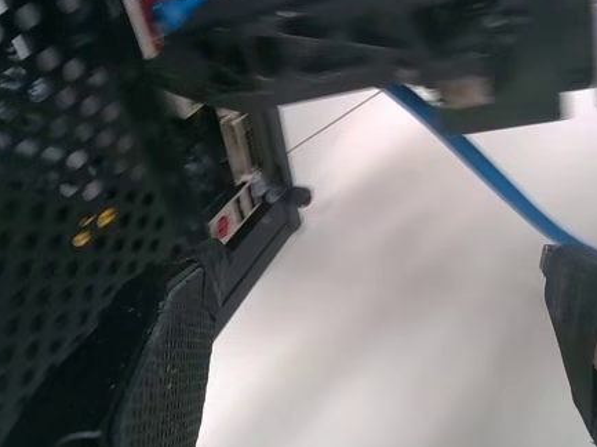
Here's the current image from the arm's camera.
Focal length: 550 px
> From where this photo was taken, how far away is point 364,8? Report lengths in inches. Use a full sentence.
Point 364,8 appears at a camera distance of 3.8 inches.
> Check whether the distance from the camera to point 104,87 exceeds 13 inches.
nope
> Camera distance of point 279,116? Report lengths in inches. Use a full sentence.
Point 279,116 sits 9.2 inches from the camera.
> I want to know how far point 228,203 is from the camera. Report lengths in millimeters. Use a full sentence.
From the viewpoint of this photo, point 228,203 is 221 millimeters away.
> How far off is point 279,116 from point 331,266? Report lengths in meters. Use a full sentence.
The Euclidean distance from point 331,266 to point 279,116 measures 0.071 meters.
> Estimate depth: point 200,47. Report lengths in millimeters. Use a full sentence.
The camera is separated from point 200,47 by 124 millimeters.
